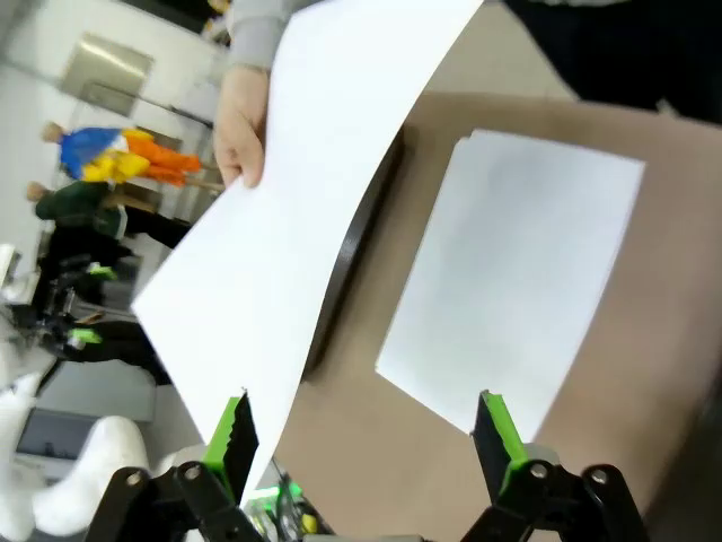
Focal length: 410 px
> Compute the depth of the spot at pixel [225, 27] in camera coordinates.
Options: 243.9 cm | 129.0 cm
243.9 cm
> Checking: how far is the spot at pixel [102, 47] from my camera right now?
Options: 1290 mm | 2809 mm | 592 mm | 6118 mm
2809 mm
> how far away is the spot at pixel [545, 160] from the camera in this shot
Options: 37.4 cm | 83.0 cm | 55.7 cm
37.4 cm
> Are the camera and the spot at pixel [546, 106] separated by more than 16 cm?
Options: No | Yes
Yes
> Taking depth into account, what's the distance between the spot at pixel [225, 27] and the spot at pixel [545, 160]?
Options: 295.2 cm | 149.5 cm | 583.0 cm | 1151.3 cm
295.2 cm
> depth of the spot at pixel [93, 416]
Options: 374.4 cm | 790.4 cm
374.4 cm
